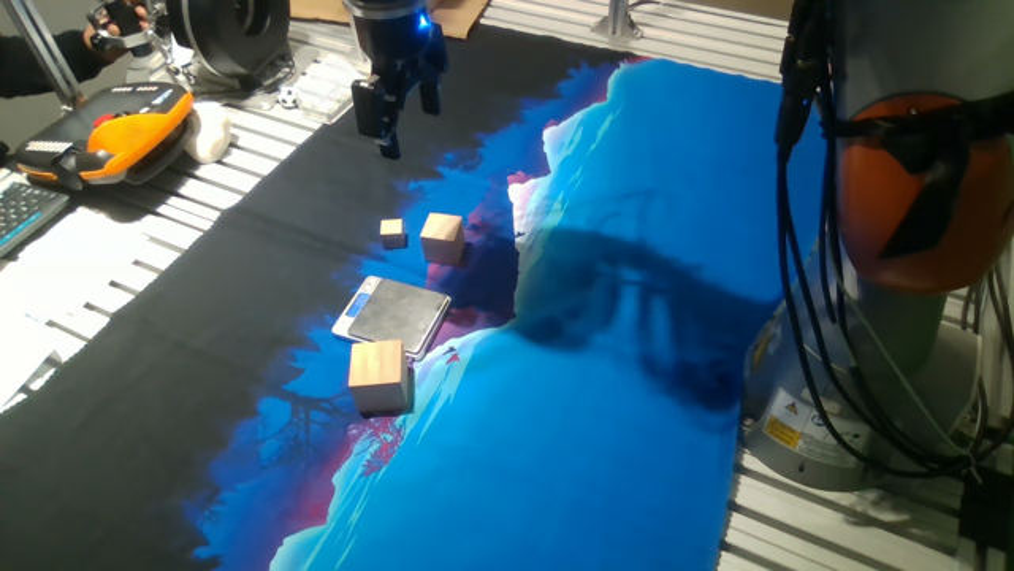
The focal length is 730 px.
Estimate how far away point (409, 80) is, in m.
0.759
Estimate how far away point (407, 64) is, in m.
0.762
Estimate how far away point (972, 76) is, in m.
0.444
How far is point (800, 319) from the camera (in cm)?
68.9
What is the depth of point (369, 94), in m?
0.722
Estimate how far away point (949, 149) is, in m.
0.460
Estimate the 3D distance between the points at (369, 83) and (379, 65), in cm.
2.2
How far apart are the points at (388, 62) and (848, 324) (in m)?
0.505
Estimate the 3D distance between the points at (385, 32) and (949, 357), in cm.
60.3
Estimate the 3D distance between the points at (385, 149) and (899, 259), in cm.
51.1
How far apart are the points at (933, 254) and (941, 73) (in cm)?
11.7
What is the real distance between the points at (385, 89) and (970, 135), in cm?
53.0
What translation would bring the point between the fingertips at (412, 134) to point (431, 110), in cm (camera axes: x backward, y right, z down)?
-2.1, 2.0, -3.2
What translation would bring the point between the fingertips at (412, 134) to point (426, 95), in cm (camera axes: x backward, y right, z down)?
-0.9, 1.5, -4.6
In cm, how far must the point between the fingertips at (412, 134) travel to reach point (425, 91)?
5.2
